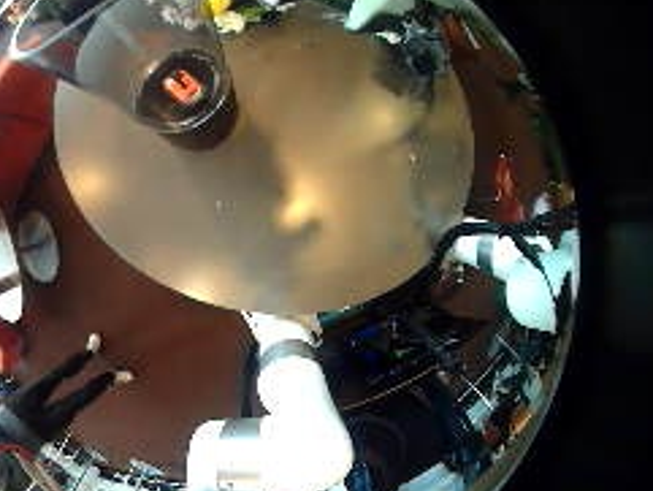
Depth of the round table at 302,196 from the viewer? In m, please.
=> Depth: 0.308 m.
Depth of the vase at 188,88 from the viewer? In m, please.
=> Depth: 0.128 m.
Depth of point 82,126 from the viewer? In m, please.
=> Depth: 0.142 m.
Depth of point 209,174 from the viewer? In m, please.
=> Depth: 0.254 m.
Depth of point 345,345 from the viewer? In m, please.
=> Depth: 0.489 m.
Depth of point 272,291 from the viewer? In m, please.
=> Depth: 0.322 m.
